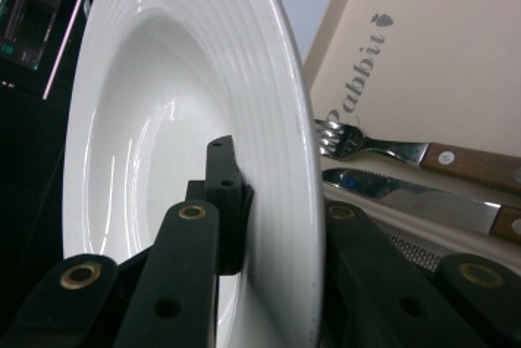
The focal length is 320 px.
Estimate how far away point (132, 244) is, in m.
0.209
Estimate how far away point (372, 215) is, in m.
0.174
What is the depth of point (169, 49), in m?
0.155
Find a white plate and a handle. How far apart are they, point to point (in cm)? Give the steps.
White plate: pixel (190, 78), depth ≈ 16.2 cm
Handle: pixel (507, 172), depth ≈ 12.2 cm
Offset across the image ≈ 13.6 cm
Depth offset = 16.2 − 12.2 = 4.0 cm
Distance = √(offset across the image² + depth offset²) = √(13.6² + 4.0²) = 14.2 cm
